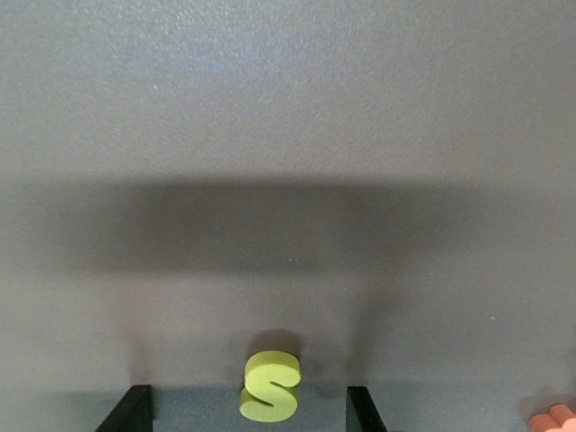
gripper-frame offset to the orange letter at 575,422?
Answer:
12.4 cm right, 0.5 cm down, 0.8 cm back.
